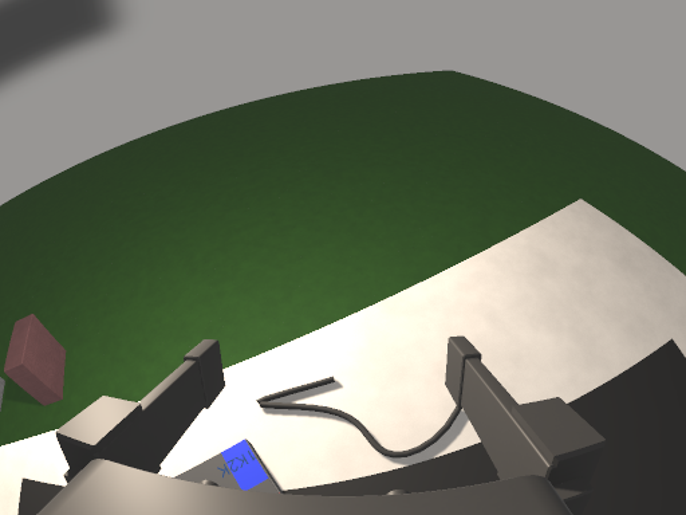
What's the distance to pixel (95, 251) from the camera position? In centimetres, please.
178.4 centimetres
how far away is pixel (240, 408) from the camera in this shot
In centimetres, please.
23.8 centimetres
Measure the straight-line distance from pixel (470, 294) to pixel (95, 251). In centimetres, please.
227.1 centimetres
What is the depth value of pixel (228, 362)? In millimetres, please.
1175 millimetres
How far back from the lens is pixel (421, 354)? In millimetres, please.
266 millimetres
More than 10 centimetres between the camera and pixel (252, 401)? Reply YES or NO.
YES
